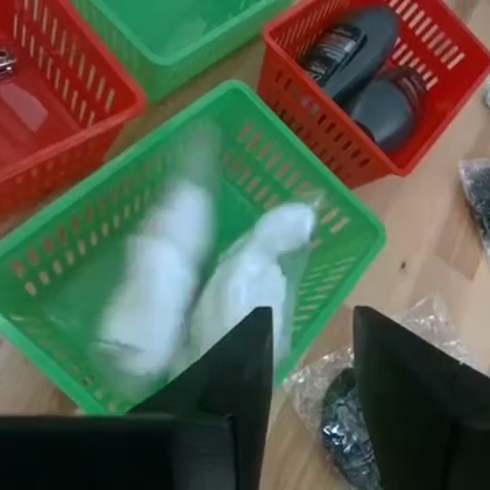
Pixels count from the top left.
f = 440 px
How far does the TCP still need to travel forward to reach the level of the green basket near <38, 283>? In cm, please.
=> 7.8 centimeters
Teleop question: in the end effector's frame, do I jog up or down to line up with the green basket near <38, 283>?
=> down
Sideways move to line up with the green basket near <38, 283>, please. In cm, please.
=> 11.5 centimeters to the left
